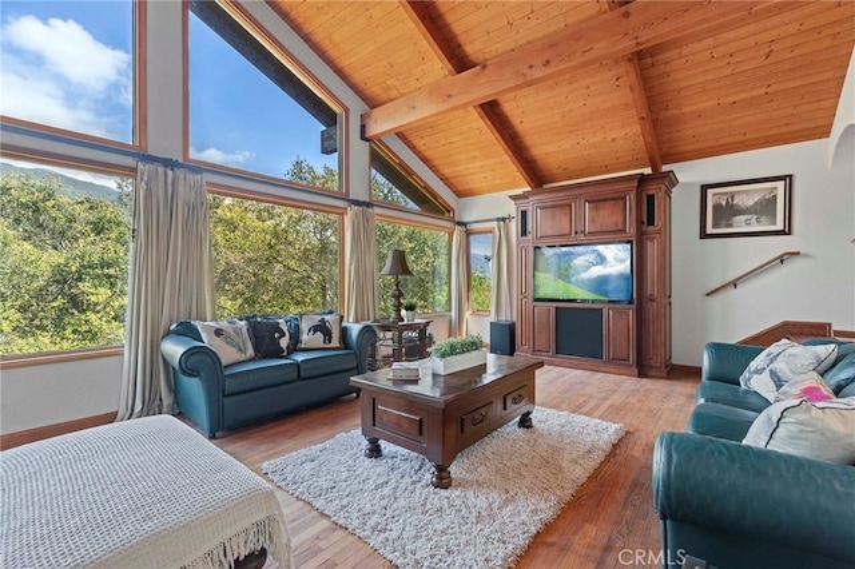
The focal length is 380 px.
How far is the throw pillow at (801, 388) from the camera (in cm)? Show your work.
Edges: (775, 396), (835, 396)
True span ~ 27.6 cm
Span in the image = 835 - 775 = 60 px
Distance from the camera = focal length * true span / span in the image = 380 * 27.6 / 60 = 174.8 cm
